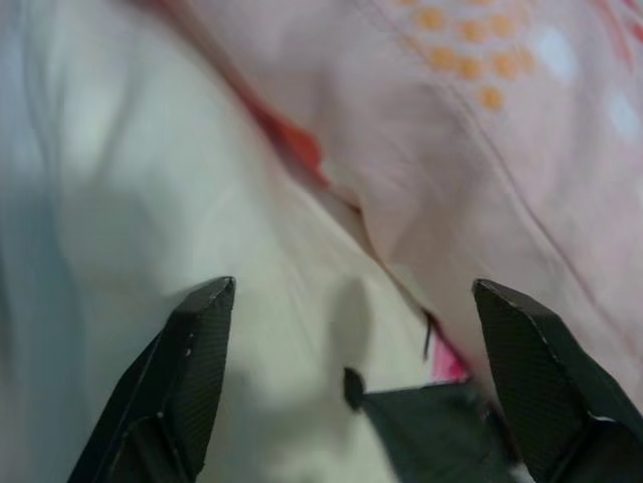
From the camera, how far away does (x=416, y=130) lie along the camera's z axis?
0.137 metres

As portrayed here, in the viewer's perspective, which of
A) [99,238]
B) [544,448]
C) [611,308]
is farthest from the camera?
[611,308]

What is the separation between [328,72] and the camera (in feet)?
0.445

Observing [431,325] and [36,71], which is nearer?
[36,71]

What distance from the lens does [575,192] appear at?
13.8cm

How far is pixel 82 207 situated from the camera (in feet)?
0.399

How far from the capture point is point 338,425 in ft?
0.456

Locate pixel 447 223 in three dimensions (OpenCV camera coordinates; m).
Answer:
(0.046, -0.004, 0.150)

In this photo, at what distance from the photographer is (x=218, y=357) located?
0.095 meters

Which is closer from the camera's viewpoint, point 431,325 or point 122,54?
point 122,54

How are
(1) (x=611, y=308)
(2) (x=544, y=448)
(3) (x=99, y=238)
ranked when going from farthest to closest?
1. (1) (x=611, y=308)
2. (3) (x=99, y=238)
3. (2) (x=544, y=448)

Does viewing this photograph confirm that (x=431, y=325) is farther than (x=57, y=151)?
Yes

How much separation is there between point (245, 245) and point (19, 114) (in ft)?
0.316

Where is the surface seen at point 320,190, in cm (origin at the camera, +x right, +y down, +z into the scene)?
(-0.1, -1.9, 17.3)

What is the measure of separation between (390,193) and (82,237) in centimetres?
10.4

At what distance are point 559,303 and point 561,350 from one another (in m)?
0.083

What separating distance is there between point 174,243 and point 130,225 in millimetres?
14

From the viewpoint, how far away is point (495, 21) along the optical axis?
0.434 feet

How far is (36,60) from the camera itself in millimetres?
138

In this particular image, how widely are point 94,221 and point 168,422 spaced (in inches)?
3.00

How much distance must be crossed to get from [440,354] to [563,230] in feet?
0.252

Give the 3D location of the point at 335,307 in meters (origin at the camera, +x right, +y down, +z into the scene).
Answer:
(0.004, 0.027, 0.154)

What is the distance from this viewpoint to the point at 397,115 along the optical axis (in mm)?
136
